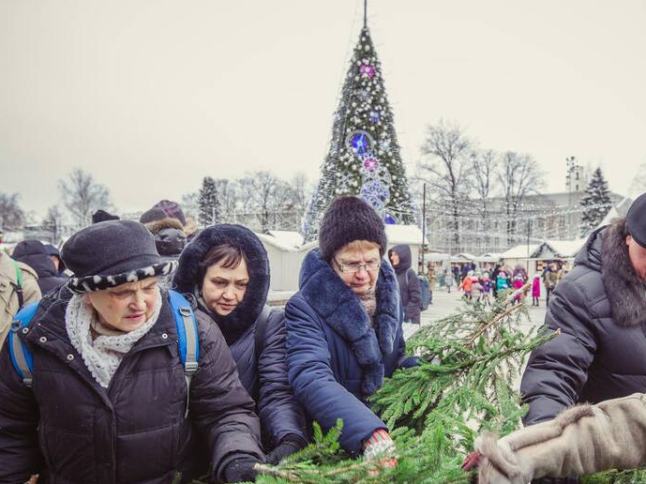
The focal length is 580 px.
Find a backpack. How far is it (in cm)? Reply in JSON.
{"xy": [177, 313], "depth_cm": 147.1}
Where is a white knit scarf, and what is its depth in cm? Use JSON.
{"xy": [102, 344], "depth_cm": 136.4}
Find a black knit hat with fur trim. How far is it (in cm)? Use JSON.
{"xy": [112, 256], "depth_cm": 132.8}
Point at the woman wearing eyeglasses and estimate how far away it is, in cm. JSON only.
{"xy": [345, 326], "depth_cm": 167.7}
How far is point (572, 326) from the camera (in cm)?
165.1
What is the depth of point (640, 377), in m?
1.658
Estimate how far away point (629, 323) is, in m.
1.642
